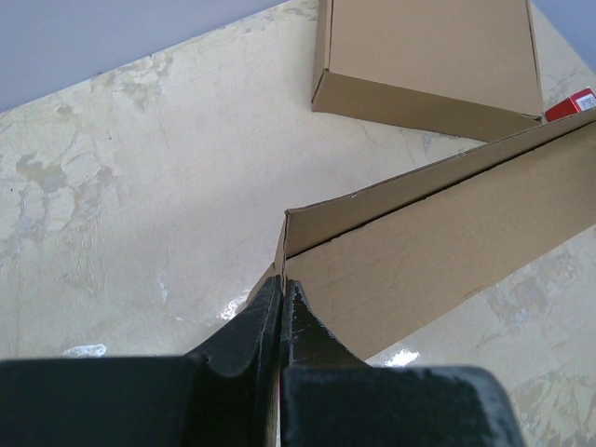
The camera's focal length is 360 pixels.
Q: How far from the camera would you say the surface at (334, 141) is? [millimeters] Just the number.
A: 418
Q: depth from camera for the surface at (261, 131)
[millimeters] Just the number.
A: 402
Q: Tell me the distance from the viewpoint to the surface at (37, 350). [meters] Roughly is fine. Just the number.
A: 0.30
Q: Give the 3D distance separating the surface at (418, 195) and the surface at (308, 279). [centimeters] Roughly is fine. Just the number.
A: 8
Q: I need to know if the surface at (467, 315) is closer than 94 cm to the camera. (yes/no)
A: yes
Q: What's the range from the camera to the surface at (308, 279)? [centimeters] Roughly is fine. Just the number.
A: 19
